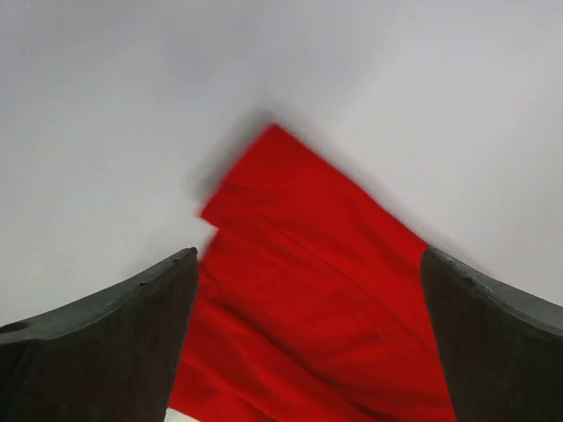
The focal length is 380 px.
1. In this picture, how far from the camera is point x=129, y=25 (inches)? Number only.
10.4
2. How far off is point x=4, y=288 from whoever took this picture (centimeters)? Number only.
29.3
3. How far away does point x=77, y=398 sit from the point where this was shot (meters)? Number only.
0.076
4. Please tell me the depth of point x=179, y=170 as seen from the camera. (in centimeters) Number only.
28.0
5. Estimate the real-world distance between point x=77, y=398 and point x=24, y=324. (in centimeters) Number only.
2.1
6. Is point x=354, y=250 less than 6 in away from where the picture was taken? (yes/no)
no
